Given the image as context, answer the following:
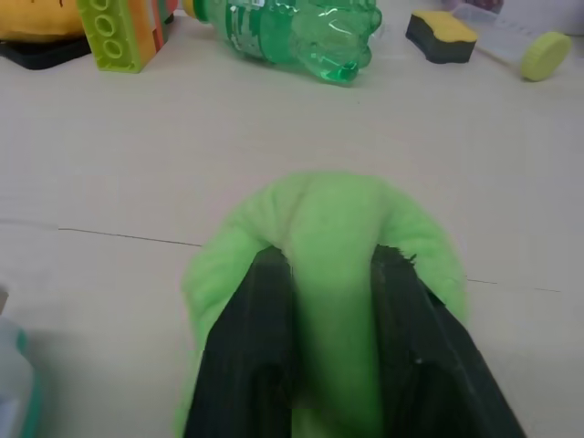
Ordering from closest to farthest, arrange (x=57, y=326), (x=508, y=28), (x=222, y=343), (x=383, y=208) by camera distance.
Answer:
(x=222, y=343) < (x=383, y=208) < (x=57, y=326) < (x=508, y=28)

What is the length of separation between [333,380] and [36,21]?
0.323m

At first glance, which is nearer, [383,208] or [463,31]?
[383,208]

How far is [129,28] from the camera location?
0.249 meters

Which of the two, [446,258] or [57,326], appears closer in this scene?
[446,258]

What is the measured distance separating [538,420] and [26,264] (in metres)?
0.199

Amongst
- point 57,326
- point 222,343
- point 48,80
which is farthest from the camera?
point 48,80

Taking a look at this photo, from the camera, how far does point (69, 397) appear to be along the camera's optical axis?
0.371 feet

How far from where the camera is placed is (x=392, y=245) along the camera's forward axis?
94 mm

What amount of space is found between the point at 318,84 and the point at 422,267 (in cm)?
20.8

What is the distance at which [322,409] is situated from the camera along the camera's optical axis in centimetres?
7.2

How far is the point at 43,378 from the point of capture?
0.381ft

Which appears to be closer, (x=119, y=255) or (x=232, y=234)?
(x=232, y=234)

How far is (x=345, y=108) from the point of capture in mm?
246

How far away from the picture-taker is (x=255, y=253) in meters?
0.092

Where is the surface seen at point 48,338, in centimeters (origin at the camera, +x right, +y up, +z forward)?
(-8.6, -4.2, 12.5)

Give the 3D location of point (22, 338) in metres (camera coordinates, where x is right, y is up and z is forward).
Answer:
(-0.087, -0.038, 0.114)

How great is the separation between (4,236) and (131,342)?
87mm

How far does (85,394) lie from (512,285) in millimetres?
167

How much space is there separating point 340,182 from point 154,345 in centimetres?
8.7

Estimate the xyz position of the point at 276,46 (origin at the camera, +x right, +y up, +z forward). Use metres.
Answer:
(-0.011, 0.126, 0.258)

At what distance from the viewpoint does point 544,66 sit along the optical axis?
27.8 centimetres

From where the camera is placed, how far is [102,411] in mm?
111
